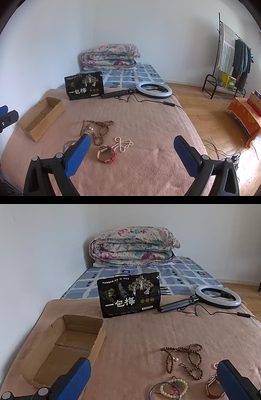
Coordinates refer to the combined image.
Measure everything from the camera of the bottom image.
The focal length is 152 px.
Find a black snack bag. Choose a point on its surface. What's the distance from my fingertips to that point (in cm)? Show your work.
Where the fingertips would meet: pixel (152, 356), depth ≈ 13.1 cm
Black snack bag: pixel (129, 294), depth ≈ 55.9 cm
Forward = object depth − fingertip depth = 55.9 − 13.1 = 42.8 cm
Right of the fingertips ≈ -8.4 cm
Down from the fingertips ≈ -11.8 cm
Straight-line distance = √(forward² + right² + down²) = √(42.8² + (-8.4)² + (-11.8)²) = 45.2 cm
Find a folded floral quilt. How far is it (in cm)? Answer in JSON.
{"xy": [134, 246], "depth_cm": 112.9}
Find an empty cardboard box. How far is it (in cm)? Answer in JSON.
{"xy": [65, 348], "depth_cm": 40.6}
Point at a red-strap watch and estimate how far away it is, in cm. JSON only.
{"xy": [213, 388], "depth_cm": 32.3}
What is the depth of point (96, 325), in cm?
46.1
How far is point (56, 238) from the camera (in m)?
0.618
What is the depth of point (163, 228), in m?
1.102
